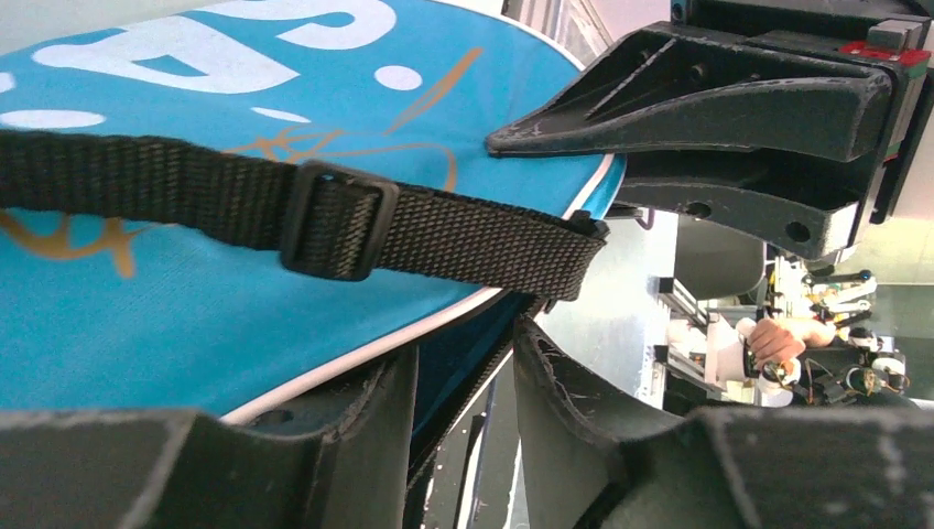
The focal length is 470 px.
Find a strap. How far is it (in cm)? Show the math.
Pixel: (348, 223)
Opposite edges: (287, 267), (307, 163)
Size in pixels = √((307 − 287)² + (267 − 163)²) = 106 px
Physical size ≈ 2.1 cm
Depth = focal length × physical size / size in pixels = 470 × 2.1 / 106 = 9.3 cm
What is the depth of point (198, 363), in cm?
10.4
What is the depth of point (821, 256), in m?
0.150
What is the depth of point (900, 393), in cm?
80.7
